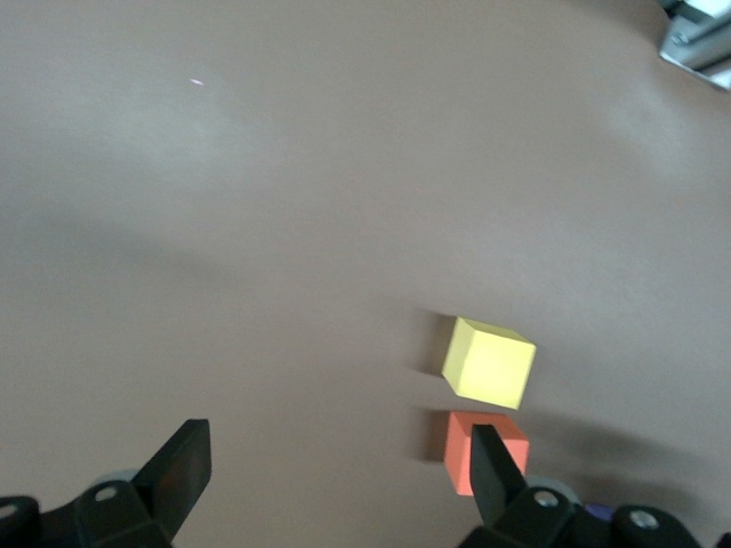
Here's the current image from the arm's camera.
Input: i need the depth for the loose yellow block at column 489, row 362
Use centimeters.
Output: 40.4
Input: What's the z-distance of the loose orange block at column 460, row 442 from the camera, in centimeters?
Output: 42.4
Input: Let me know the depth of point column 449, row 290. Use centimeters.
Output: 45.5
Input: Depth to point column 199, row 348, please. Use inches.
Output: 17.6
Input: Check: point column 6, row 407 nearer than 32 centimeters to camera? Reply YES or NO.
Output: NO
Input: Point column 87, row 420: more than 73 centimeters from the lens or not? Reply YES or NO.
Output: NO
